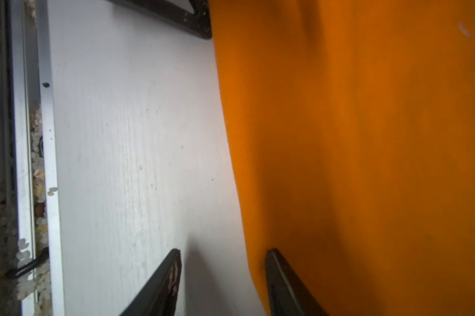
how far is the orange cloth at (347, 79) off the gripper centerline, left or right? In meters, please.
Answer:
0.078 m right
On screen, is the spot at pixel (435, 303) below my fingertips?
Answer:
Yes
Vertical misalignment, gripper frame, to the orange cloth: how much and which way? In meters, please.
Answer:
0.078 m up
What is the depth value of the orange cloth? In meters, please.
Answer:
Around 0.112 m
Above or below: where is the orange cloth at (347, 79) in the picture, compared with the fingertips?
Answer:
Above
